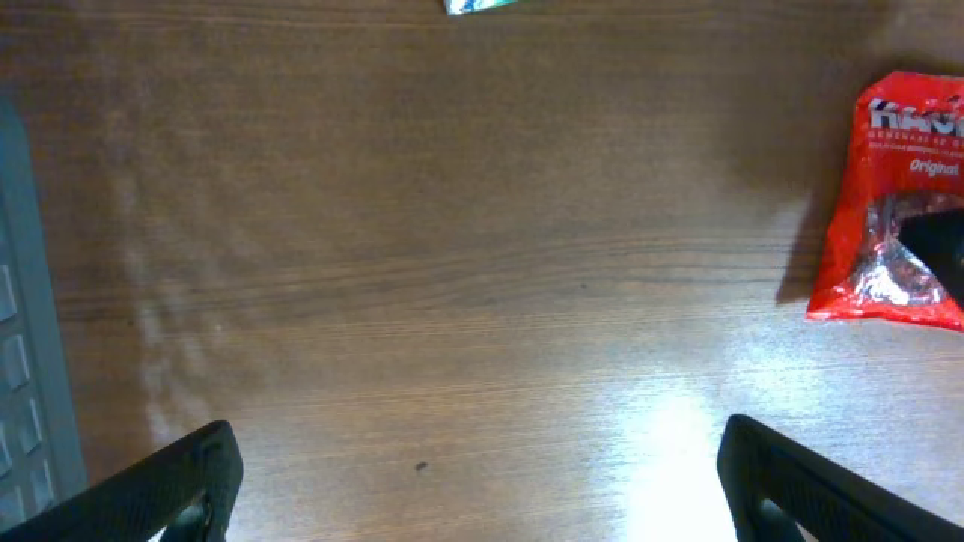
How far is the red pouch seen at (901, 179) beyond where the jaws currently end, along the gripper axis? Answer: 9.2 inches
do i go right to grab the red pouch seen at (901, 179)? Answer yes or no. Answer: yes
